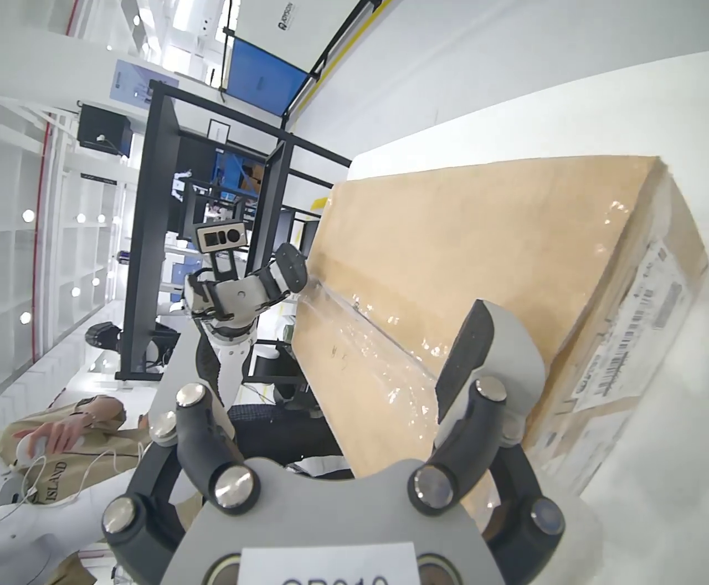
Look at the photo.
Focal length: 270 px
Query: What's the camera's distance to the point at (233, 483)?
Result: 2.4 in
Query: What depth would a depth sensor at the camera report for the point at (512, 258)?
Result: 5.0 in
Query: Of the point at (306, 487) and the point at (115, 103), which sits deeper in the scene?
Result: The point at (115, 103)
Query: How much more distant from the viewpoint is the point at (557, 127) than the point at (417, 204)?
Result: 2.6 in
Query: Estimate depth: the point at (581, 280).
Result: 4.0 in
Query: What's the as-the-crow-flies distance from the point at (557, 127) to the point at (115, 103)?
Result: 180.9 in
